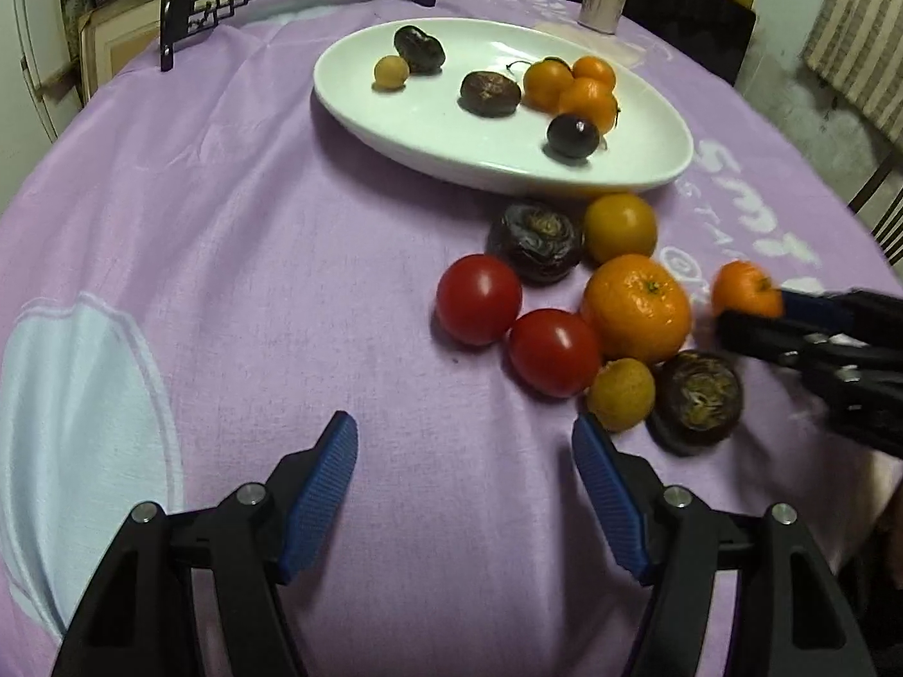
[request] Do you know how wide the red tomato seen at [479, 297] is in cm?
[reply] 2.8 cm.
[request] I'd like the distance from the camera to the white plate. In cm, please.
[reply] 21.3 cm.
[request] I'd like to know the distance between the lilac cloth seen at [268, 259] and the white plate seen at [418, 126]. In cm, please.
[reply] 12.2 cm.
